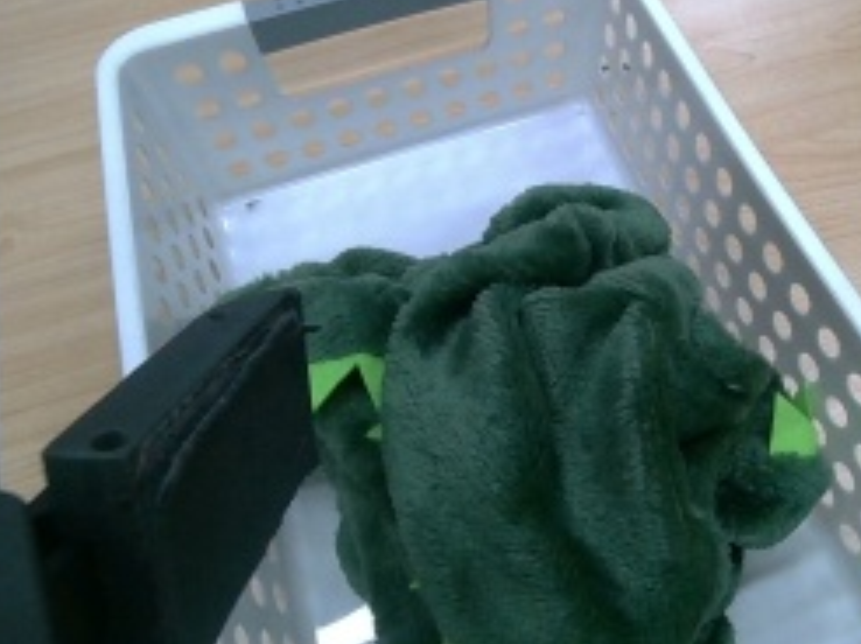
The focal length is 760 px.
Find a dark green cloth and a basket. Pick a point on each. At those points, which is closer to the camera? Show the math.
Dark green cloth: at (558, 477), depth ~ 15.0 cm
Basket: at (264, 173), depth ~ 28.6 cm
Comparison: 15.0 < 28.6
Answer: dark green cloth
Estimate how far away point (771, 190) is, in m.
0.203
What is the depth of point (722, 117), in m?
0.217
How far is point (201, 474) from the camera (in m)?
0.070
